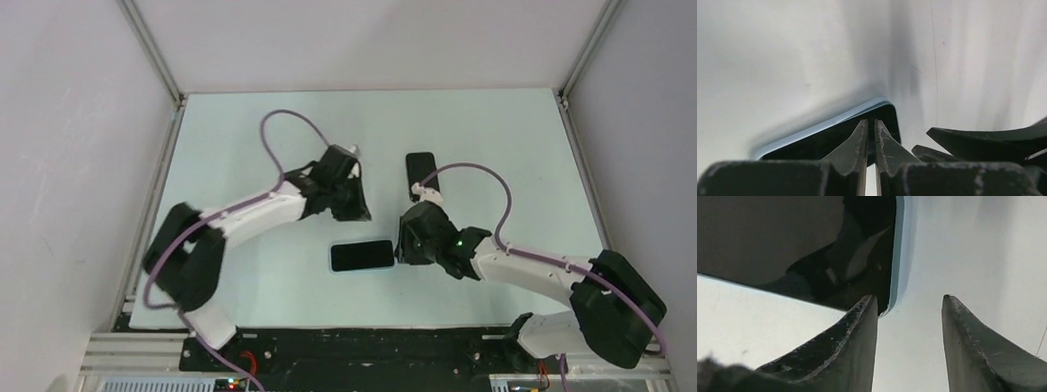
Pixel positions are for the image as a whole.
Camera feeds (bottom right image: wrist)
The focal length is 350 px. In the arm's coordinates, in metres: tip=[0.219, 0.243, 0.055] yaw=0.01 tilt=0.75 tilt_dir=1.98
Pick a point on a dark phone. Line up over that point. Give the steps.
Dark phone: pixel (755, 230)
Spot straight below the gripper: (936, 280)
Gap right in the picture ≈ -0.106 m
Gap up in the picture ≈ 0.024 m
Picture right, in the arm's axes = (cos(yaw), sin(yaw)) = (cos(0.01), sin(0.01)) = (1.000, 0.010)
Picture up, in the arm's axes = (-sin(yaw), cos(yaw)) = (-0.010, 1.000)
Move = gap right × picture right + gap up × picture up = -0.106 × (1.000, 0.010) + 0.024 × (-0.010, 1.000) = (-0.106, 0.023) m
Goal = tip + move = (0.219, 0.243) + (-0.106, 0.023) = (0.113, 0.266) m
Length of the move = √((-0.106)² + 0.023²) = 0.108 m
Lined up before the move (within 0.02 m)? 0.108 ≥ 0.02, so no
